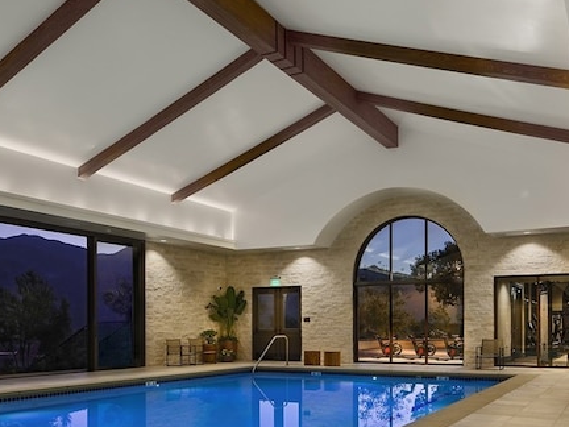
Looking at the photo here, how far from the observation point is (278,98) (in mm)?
11313

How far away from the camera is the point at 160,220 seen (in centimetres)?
1359

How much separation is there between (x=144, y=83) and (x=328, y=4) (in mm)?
3174

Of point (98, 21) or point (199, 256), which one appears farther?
point (199, 256)

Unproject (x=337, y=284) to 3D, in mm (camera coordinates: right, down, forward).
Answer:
(1218, 1608, 15802)

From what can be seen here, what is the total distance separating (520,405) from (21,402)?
22.4 feet

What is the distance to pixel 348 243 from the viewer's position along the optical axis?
15768 millimetres

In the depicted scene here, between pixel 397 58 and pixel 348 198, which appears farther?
pixel 348 198

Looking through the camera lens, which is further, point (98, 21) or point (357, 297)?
point (357, 297)

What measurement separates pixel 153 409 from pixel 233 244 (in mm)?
6556

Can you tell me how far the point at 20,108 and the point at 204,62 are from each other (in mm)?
2574

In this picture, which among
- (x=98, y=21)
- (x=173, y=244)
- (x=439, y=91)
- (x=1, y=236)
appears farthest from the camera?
(x=173, y=244)

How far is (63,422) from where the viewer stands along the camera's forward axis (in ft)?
28.6

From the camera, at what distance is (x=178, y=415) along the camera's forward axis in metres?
9.21

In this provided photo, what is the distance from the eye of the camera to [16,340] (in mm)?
12721

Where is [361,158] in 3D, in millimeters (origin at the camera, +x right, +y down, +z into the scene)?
(1626, -1155, 14574)

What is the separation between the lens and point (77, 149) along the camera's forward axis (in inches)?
431

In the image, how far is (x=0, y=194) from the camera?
10.1 m

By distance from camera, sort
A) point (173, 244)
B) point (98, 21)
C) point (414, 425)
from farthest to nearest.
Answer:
point (173, 244) → point (98, 21) → point (414, 425)

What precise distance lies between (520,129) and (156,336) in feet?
28.8

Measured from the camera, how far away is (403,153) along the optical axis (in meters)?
14.1

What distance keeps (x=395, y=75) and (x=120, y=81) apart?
12.6 ft

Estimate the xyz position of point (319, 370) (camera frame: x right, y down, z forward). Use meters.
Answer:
(0.73, 3.27, 14.41)
